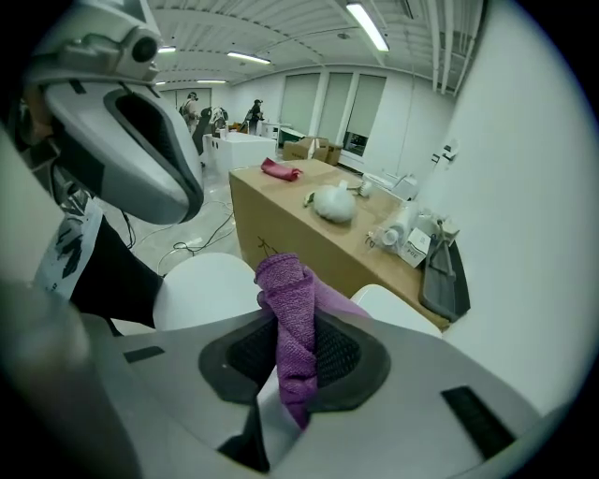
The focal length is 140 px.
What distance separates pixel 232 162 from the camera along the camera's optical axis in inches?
65.92

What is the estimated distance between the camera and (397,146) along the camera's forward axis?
2432 mm

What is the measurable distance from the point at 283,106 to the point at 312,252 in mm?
5516

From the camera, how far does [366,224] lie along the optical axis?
400 millimetres

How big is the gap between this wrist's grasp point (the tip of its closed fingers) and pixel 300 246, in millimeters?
288

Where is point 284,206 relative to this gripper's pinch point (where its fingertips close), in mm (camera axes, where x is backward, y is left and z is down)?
(-274, 28, -133)

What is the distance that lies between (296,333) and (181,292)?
1.517 feet

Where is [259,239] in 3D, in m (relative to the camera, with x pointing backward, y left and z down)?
(-0.556, 0.149, 0.018)

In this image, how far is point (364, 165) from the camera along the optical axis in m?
3.13

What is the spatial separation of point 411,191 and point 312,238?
1771 mm

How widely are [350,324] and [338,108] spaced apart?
4571mm

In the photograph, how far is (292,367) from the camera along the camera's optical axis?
0.07m

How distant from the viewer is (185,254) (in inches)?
35.09

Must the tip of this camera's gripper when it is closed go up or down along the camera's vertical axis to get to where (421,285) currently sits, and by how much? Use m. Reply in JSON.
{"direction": "down", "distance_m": 0.059}

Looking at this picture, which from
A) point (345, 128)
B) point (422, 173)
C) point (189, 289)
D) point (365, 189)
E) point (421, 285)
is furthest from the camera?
point (345, 128)

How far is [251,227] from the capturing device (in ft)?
1.85

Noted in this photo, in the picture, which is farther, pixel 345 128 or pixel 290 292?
pixel 345 128

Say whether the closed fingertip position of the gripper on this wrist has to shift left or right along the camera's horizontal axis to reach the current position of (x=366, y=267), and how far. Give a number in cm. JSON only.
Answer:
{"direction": "right", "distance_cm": 14.9}

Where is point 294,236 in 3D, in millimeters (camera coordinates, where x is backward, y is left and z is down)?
(-393, 7, 2)

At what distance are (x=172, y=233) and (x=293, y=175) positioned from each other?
3.931 ft

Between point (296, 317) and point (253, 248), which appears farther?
point (253, 248)

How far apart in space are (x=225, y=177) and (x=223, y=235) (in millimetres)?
1327

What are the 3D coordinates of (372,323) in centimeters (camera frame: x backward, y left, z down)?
(-6.7, -4.3, 5.0)

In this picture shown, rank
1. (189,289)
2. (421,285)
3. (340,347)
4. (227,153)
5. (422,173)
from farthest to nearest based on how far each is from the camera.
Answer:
(422,173) > (227,153) > (189,289) > (421,285) > (340,347)

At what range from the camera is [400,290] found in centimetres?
23.5

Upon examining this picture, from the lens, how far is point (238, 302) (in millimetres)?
377

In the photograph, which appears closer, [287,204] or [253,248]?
[287,204]
